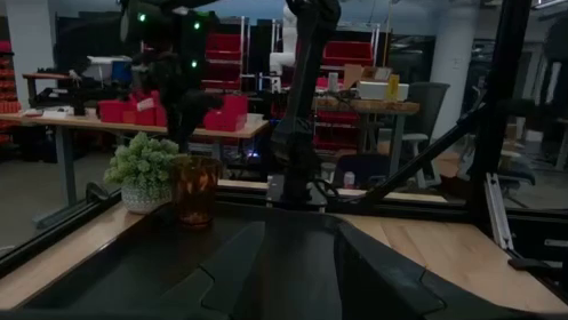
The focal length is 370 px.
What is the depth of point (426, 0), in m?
4.70
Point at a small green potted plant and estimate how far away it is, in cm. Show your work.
Pixel: (138, 169)
Edges: (133, 212), (145, 134)
Size in the image = sqrt((145 - 133)^2 + (212 - 134)^2) = 79 px
Physical size: about 15.2 cm
Depth = focal length * physical size / size in the image = 370 * 15.2 / 79 = 71.2 cm
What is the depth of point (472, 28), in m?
4.61
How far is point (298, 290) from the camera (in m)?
0.50
